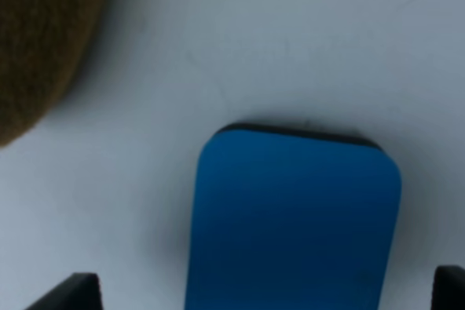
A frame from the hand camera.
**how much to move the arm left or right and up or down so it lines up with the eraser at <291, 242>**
0.9cm right / 0.2cm up

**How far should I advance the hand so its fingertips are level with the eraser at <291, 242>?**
2.1cm

